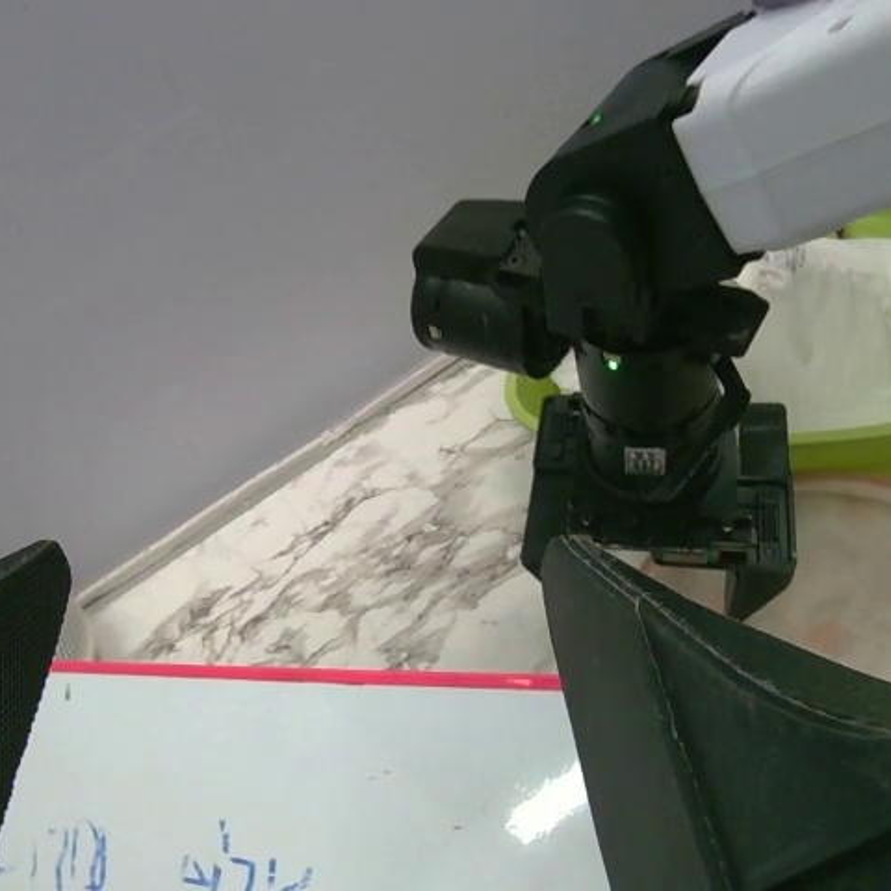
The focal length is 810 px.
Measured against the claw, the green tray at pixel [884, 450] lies right.
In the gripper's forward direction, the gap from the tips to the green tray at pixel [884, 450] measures 197 mm.
